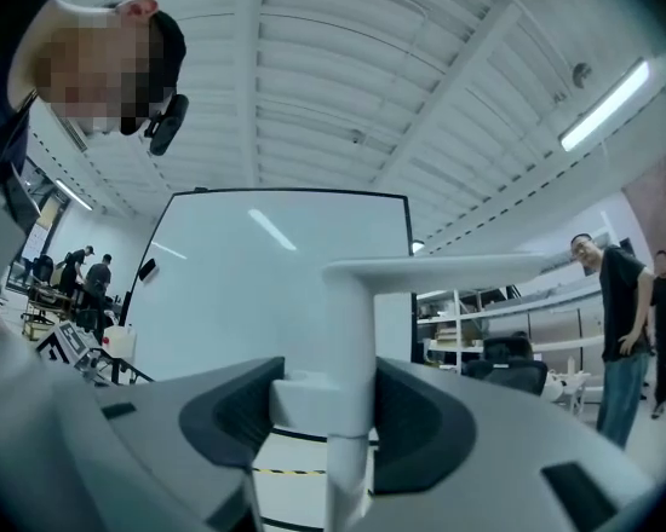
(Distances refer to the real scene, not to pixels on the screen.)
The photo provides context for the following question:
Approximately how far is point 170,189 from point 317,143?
2.72 m

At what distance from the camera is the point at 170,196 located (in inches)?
98.62

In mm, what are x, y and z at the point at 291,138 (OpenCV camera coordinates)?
(-427, -1333, 1640)

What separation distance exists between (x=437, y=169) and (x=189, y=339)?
100.01 inches

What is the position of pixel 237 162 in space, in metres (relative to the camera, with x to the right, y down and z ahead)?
(-1.186, -1.303, 1.941)

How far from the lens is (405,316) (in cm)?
55.3

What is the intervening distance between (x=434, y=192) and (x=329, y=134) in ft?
4.94

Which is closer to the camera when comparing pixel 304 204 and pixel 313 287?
pixel 313 287

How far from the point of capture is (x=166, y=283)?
0.59m

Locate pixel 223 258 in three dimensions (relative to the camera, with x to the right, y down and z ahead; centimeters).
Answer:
(-41.9, -2.9, 63.2)

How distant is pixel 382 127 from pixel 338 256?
159.2 centimetres

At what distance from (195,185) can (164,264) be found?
2538mm

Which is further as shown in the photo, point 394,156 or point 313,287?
point 394,156

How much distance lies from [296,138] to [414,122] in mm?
1169

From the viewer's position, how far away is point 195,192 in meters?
0.77

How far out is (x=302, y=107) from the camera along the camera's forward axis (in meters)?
1.32

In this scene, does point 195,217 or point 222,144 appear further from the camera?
point 222,144

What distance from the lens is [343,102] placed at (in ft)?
4.14

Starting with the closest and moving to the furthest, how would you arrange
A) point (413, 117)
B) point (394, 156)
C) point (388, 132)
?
point (413, 117)
point (388, 132)
point (394, 156)

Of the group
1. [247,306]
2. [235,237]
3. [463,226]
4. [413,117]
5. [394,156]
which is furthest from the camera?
[463,226]

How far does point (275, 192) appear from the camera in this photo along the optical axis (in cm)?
73.6

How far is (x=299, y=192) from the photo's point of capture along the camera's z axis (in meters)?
0.73

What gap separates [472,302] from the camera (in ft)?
8.31
